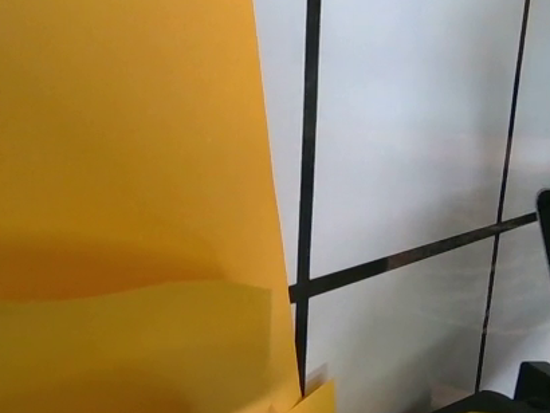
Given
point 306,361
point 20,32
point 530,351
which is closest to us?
point 20,32

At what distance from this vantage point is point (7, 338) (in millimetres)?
65

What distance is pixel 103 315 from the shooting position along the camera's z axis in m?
0.074

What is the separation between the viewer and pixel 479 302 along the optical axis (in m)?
0.179

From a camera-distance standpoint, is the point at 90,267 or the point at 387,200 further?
the point at 387,200

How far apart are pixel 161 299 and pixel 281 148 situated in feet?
0.119

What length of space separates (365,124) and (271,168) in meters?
0.030

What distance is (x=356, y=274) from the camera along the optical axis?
0.123 meters

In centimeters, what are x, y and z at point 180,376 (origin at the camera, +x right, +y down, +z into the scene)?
(-1.5, 2.7, 8.3)

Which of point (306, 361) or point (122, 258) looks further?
point (306, 361)

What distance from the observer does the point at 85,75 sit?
2.76 inches

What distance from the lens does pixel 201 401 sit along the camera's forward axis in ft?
0.290

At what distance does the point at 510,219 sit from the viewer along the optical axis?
0.187 m

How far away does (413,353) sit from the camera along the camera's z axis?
0.150 m

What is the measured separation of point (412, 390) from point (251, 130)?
0.332 ft

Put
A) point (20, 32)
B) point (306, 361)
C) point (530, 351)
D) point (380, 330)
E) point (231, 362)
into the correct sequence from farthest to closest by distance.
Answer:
point (530, 351) > point (380, 330) > point (306, 361) > point (231, 362) > point (20, 32)

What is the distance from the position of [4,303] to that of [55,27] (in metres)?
0.035

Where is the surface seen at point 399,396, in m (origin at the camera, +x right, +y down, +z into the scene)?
(0.035, 0.054, 0.148)

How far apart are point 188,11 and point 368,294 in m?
0.077

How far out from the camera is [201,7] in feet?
0.270

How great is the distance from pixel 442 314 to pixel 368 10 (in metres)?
0.092

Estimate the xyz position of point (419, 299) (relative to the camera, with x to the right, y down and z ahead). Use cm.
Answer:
(4.0, 2.6, 14.8)

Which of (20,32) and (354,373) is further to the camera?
(354,373)
